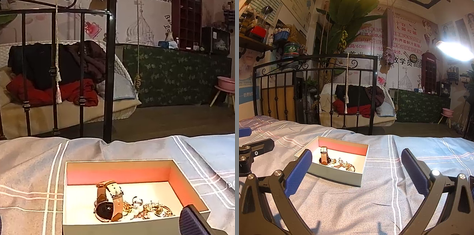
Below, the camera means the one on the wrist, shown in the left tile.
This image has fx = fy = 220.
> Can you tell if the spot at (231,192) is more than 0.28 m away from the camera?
yep
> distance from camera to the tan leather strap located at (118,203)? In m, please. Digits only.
0.29
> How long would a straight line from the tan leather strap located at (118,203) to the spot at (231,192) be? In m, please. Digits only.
0.23
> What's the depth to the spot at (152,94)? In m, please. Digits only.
2.64
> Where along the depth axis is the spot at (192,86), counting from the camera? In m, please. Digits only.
2.85
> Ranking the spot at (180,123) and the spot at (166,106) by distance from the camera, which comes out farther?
spot at (166,106)
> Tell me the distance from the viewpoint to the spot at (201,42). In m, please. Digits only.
3.13
